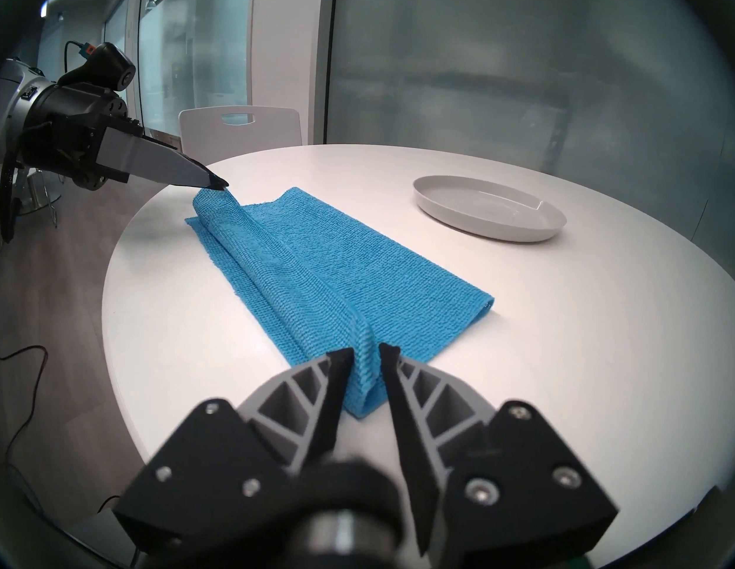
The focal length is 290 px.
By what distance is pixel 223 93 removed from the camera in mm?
1634

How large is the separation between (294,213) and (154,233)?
0.122 m

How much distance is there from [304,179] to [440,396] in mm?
371

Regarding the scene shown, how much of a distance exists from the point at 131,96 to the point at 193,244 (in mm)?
4339

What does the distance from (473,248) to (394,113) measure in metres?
0.977

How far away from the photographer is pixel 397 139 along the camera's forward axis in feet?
3.468

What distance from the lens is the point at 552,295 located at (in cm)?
20.7

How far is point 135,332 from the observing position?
13.4 cm

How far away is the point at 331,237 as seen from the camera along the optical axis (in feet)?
0.772

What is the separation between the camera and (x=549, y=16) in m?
0.585

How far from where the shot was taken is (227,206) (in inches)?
9.22

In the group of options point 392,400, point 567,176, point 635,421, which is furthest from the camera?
point 567,176

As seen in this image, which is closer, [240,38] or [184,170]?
[184,170]

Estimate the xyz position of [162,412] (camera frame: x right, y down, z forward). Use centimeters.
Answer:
(-8.2, 5.2, 10.3)

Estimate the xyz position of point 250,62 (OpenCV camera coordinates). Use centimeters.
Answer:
(-58.8, -110.9, 124.6)

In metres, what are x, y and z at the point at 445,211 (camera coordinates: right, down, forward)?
(0.079, -0.074, 0.283)

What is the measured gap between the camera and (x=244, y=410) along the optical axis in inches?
2.94

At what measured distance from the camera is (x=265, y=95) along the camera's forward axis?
1.274 metres

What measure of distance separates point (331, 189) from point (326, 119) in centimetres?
104.8

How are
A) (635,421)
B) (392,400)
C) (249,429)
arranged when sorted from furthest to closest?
(635,421) > (392,400) > (249,429)

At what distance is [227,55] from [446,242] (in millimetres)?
2013

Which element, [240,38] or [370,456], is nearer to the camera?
[370,456]

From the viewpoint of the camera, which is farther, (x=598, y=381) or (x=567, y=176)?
(x=567, y=176)
